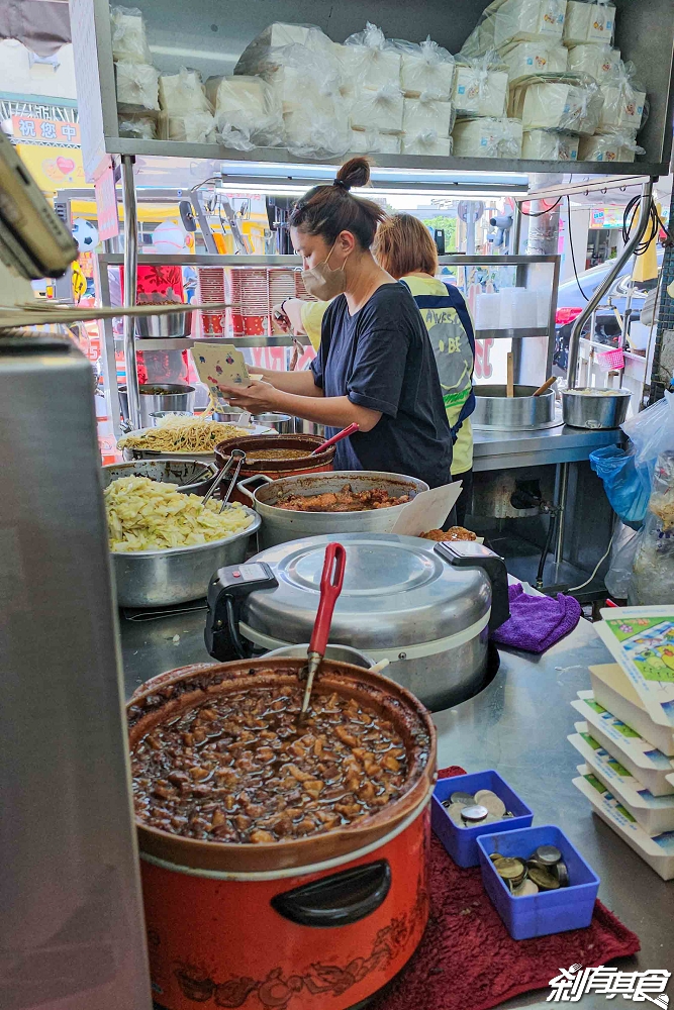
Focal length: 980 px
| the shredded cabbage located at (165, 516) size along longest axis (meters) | 0.27 |
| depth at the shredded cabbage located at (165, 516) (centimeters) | 186 |
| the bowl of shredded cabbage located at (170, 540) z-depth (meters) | 1.81 |
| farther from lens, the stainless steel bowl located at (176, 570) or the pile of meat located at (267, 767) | stainless steel bowl |
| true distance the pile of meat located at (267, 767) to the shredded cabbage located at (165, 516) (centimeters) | 82 |
